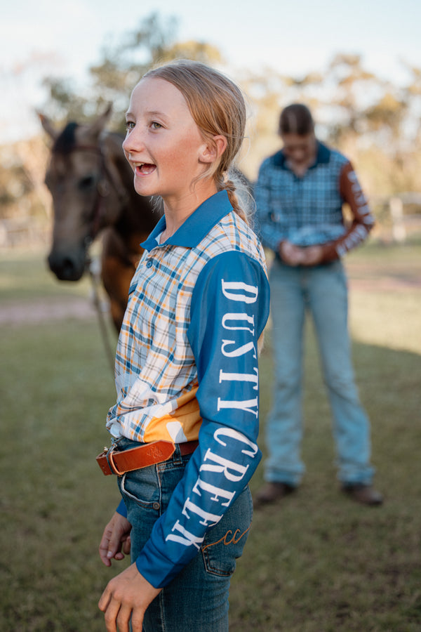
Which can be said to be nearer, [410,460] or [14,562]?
[14,562]

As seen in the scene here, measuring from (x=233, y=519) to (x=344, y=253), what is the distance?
2252 millimetres

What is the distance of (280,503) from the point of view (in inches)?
132

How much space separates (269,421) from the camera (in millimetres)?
3535

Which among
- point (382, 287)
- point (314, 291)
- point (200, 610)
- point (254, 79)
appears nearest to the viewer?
point (200, 610)

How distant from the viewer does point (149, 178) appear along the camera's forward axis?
117cm

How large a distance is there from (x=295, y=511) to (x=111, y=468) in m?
2.27

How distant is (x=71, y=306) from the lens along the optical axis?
37.9 feet

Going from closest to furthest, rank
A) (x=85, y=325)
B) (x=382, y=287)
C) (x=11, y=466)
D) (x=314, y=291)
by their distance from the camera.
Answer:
(x=314, y=291) → (x=11, y=466) → (x=85, y=325) → (x=382, y=287)

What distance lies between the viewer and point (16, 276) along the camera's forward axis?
1617 centimetres

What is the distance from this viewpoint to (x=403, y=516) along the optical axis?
308cm

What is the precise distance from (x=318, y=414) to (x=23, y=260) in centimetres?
1936

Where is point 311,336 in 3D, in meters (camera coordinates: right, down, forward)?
(1.49, 0.31, 8.08)

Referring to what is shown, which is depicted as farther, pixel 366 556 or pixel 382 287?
pixel 382 287

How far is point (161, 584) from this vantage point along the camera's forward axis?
3.38 ft

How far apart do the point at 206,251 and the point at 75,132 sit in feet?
8.02

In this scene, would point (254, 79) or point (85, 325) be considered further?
point (254, 79)

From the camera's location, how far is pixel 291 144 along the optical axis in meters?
3.21

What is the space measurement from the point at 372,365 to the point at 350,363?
10.0ft

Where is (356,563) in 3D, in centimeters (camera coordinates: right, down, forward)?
(72, 123, 271)

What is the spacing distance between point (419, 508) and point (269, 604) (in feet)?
3.93

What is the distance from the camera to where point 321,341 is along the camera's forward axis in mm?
3338

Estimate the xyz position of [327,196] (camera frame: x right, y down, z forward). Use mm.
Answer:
(696, -712, 3240)
